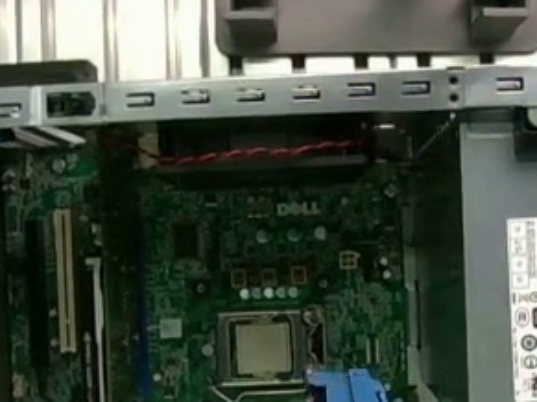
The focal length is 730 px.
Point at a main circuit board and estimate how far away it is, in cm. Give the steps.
Location: (178, 295)
Opposite edges: (11, 343), (408, 330)
Span in pixels = sqrt((408 - 11)^2 + (343 - 330)^2) = 397 px
Real span ≈ 24.3 cm
Depth = focal length * real span / span in pixels = 730 * 24.3 / 397 = 44.7 cm
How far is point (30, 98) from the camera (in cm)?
28.8
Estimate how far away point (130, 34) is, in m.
0.457
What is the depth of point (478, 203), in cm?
30.6
